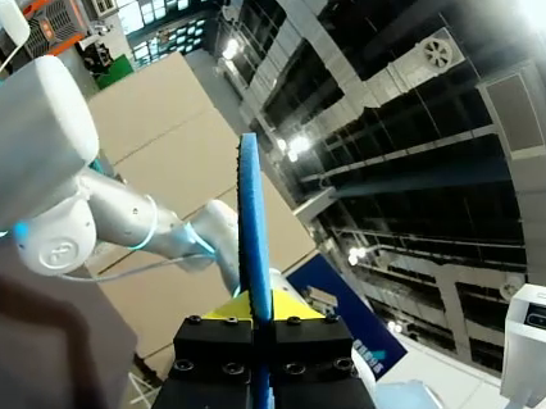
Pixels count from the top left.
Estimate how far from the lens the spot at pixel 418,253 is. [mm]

6126 mm

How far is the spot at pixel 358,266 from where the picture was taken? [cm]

855.0 cm

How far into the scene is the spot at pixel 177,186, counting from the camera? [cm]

215.1 cm

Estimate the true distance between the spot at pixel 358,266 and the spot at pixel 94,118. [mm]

8404 mm

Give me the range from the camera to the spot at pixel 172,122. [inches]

87.1 in

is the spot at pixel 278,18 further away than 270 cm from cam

Yes

